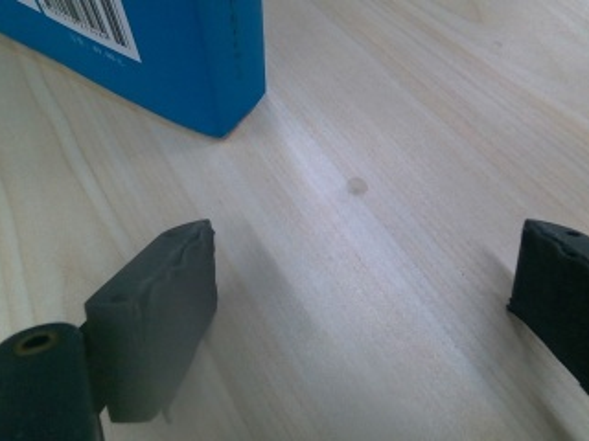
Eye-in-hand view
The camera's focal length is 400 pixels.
measured depth of the surface at (164,320): 7 centimetres
the surface at (76,63) distance from lens: 15 centimetres
the surface at (170,153) camera depth: 13 centimetres
real distance the surface at (503,28) to the surface at (170,153): 13 centimetres
the surface at (569,315) depth from viewpoint: 7 centimetres
the surface at (402,372) range from camera: 9 centimetres
the surface at (569,315) to the surface at (164,320) straight line: 7 centimetres
depth at the surface at (503,28): 15 centimetres
